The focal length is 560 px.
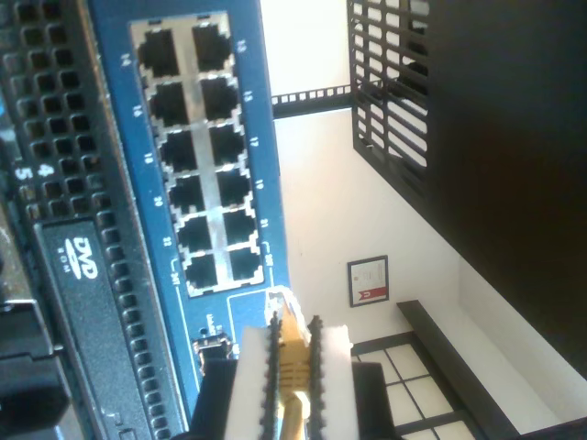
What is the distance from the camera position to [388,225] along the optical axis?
388.0 centimetres

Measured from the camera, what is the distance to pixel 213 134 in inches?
6.54

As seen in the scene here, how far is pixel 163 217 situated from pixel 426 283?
426.9cm

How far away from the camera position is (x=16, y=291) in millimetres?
156

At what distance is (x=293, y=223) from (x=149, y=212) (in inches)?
137.01

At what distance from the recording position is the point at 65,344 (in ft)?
0.566

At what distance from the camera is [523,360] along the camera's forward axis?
3.497 metres

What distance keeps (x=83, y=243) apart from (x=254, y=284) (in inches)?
2.30

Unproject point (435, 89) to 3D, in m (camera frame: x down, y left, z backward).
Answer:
(-0.093, -0.097, -0.403)

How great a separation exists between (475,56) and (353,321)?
401.3 centimetres

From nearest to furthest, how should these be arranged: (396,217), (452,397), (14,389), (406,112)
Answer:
(14,389) → (406,112) → (452,397) → (396,217)

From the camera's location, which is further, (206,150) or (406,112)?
(406,112)

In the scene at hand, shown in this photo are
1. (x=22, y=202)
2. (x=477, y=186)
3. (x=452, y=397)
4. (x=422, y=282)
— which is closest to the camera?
(x=22, y=202)

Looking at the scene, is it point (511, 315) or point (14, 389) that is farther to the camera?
point (511, 315)

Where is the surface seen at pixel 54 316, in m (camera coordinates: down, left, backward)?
(0.029, 0.073, -0.167)

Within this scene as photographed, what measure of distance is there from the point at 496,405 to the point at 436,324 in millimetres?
904

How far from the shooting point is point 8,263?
152mm

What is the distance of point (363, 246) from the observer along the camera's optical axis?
3.910m

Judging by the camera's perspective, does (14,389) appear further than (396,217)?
No

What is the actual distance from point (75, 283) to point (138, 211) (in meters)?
0.027

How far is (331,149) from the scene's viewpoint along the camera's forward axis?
11.322ft

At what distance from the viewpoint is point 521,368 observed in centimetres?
354.7

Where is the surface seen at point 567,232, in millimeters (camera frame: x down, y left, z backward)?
(7, -135, -285)
